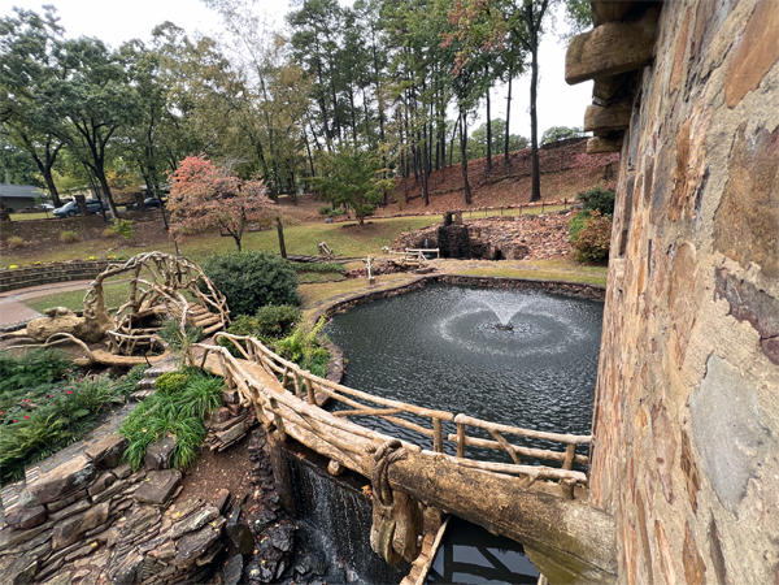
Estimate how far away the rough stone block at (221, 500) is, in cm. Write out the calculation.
Edge pixels: (228, 489), (218, 509)
Real size ≈ 32.4 cm
Size in the image = √((228 − 218)² + (509 − 489)²) = 22 px
Focal length ≈ 340 px
Depth = focal length × real size / size in the image = 340 × 32.4 / 22 = 500.7 cm
